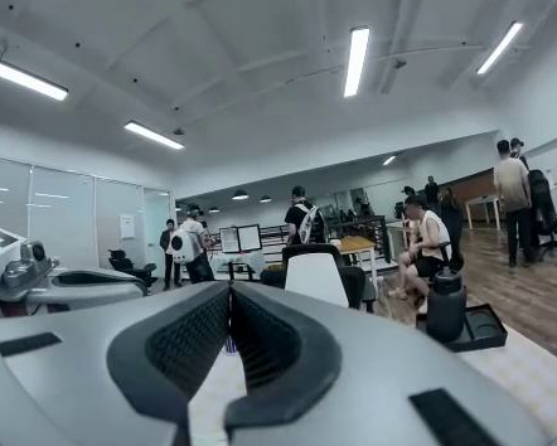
(1) For this image, determine the depth of the spot at [107, 81].
Solution: About 1.58 m
(2) How much farther than the spot at [177, 78] is the spot at [183, 178] from the camera?
Solution: About 1.98 m
(3) Q: distance between the spot at [154, 213] and the spot at [183, 178]?
Solution: About 1.13 m
